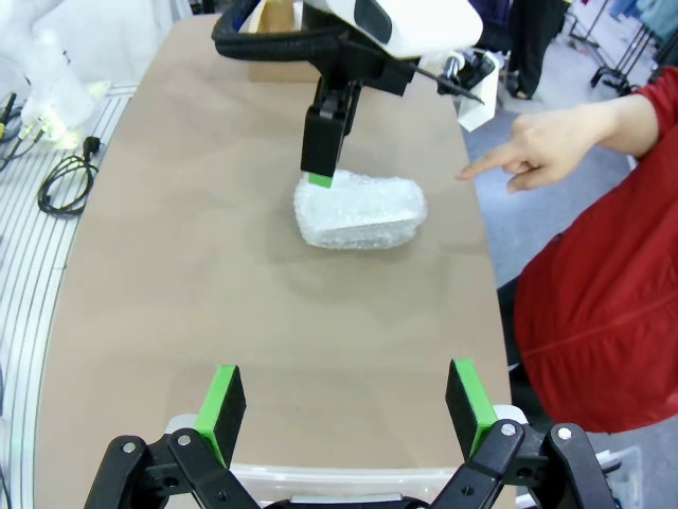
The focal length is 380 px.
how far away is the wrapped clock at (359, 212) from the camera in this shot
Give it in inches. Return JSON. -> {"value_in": 17.0}
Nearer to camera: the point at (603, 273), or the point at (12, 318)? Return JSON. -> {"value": "point at (603, 273)"}
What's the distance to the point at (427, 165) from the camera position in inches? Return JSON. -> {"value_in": 22.8}
